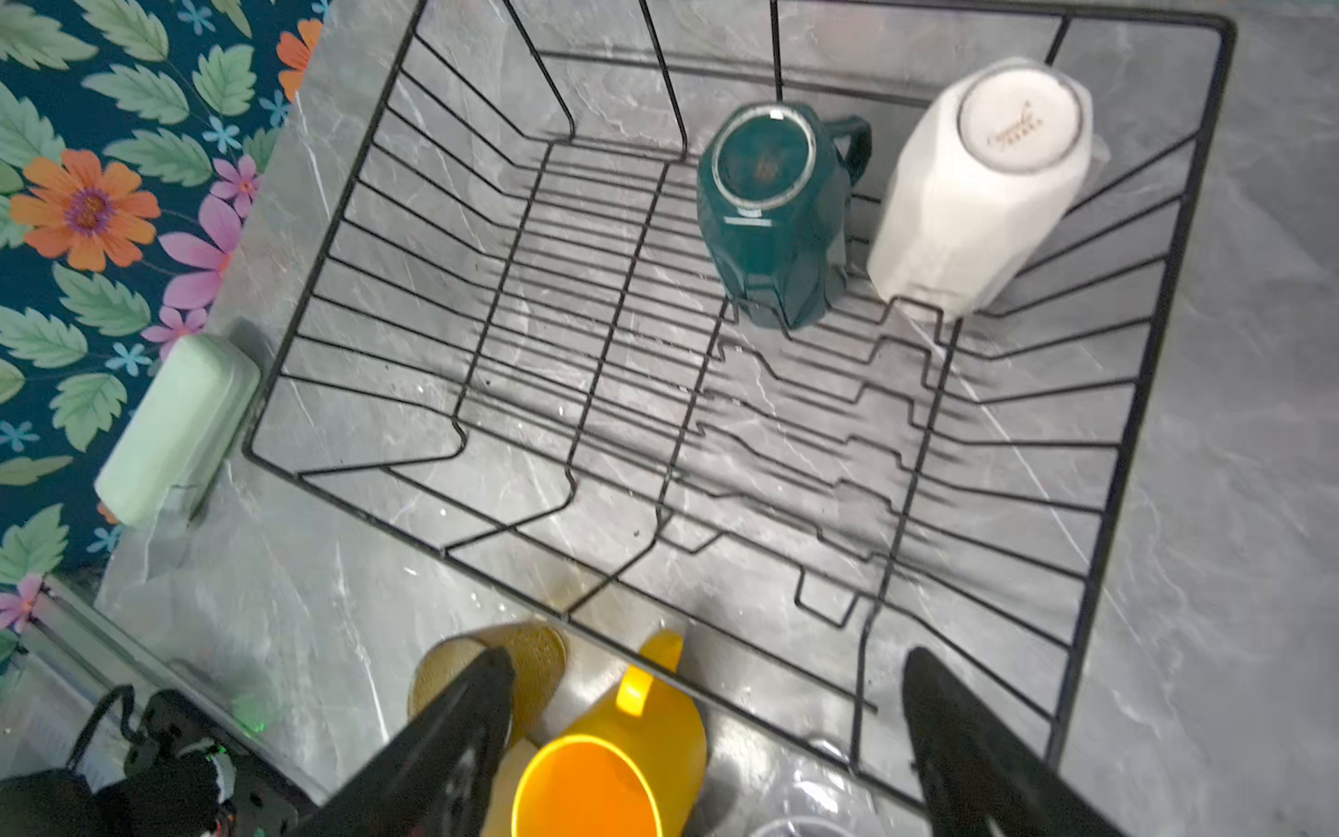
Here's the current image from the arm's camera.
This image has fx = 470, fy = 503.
Q1. Considering only the pale green block at (172, 427) and the white faceted mug at (978, 190), is the pale green block at (172, 427) in the foreground or the background?
A1. the background

Q2. Would the horizontal pixel coordinate of the centre be smaller than that of the white faceted mug at (978, 190)?
A2. yes

Q3. A gripper starting at the camera moves straight at a fixed speed. Which of the white faceted mug at (978, 190) or the pale green block at (172, 427) takes less time to reach?
A3. the white faceted mug

Q4. Cutting away the image from the bottom up, is the teal mug at (779, 217) gone before the pale green block at (172, 427)?
A4. no

Q5. If the robot clears objects from right to left in the image, which does it pick first, the teal mug at (779, 217) or the pale green block at (172, 427)?
A5. the teal mug

Q6. From the camera's view, to catch the white faceted mug at (978, 190) before it topples sideways into the pale green block at (172, 427), put the support on its right or left side?
A6. left

